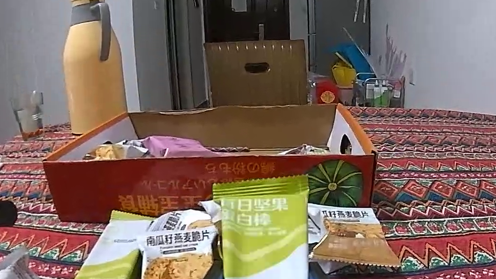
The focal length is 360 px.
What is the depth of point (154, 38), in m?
3.084
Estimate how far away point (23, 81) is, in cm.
277.5
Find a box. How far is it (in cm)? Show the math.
Position in the image: (247, 73)
Endpoints: (208, 74), (306, 72)
Span in pixels = sqrt((306 - 208)^2 + (74 - 72)^2) = 98 px
Actual span: about 37.7 cm
Distance from the camera = focal length * actual span / span in pixels = 360 * 37.7 / 98 = 138.5 cm
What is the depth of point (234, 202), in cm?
16.6
